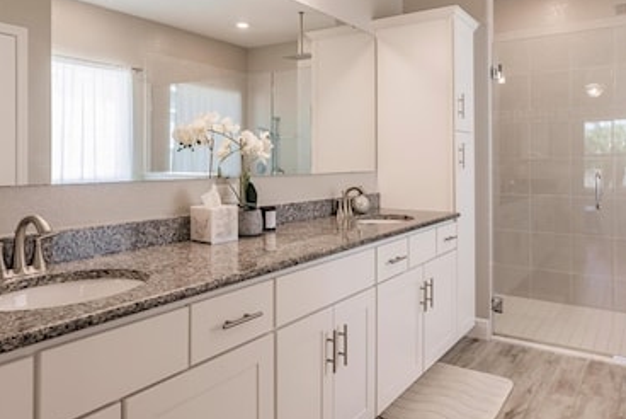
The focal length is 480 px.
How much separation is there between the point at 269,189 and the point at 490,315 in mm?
1811

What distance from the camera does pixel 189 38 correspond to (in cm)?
186

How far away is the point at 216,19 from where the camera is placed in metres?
1.96

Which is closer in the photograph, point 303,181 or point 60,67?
point 60,67

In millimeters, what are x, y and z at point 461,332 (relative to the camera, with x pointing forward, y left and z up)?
(2885, -873, -706)

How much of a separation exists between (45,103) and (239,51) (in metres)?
0.90

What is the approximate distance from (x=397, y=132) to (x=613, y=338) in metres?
1.96

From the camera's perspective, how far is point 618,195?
3.57 m

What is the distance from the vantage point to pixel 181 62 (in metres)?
1.83

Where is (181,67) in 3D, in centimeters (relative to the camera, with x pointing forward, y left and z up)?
(183, 51, 55)

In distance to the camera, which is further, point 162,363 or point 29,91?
point 29,91

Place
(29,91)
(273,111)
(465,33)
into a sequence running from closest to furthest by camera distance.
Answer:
1. (29,91)
2. (273,111)
3. (465,33)

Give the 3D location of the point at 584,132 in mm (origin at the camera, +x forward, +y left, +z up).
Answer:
(3611, -2085, 603)

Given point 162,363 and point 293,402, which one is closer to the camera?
point 162,363

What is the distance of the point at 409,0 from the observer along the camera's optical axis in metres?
3.18

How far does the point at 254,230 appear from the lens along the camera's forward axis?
1977mm

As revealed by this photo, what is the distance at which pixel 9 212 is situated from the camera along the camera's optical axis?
136cm

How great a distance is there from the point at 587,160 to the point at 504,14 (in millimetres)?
1426

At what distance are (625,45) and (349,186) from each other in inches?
95.7

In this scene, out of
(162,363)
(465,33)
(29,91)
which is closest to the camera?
(162,363)

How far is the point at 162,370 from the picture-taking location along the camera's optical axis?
1.14 m

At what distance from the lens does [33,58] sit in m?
1.38

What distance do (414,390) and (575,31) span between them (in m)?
2.95
